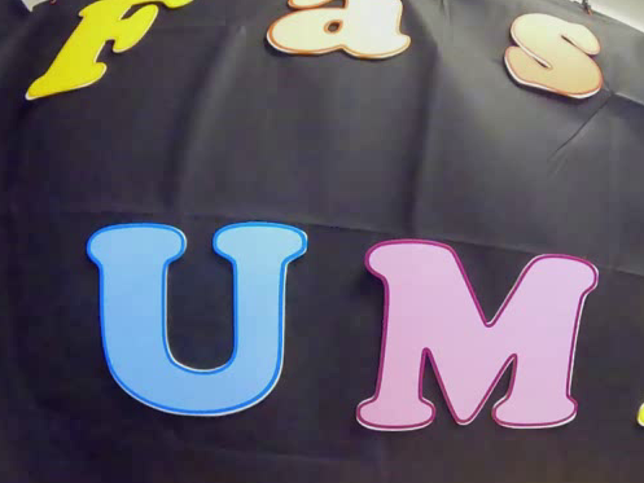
How far apart are pixel (219, 383) and pixel (407, 179) in real space, point to point? 16.8 inches
How much distance separates the camera from pixel (182, 474)? 21.8 inches
What distance separates pixel (219, 383) from the camera? 21.8 inches
What's the depth of pixel (569, 292) in this frame? 21.3 inches
